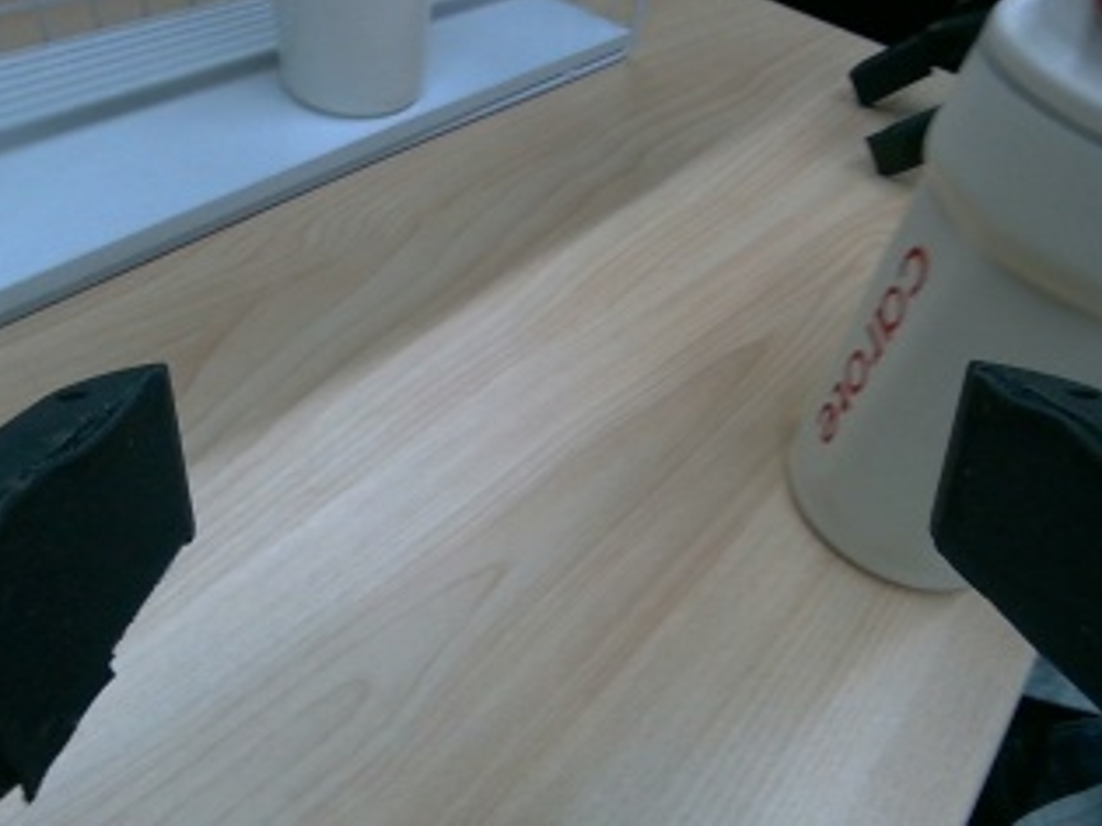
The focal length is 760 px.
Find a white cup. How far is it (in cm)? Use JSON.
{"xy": [355, 29], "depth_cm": 30.3}
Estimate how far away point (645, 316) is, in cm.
29.3
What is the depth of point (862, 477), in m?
0.206
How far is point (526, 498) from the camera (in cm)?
23.0
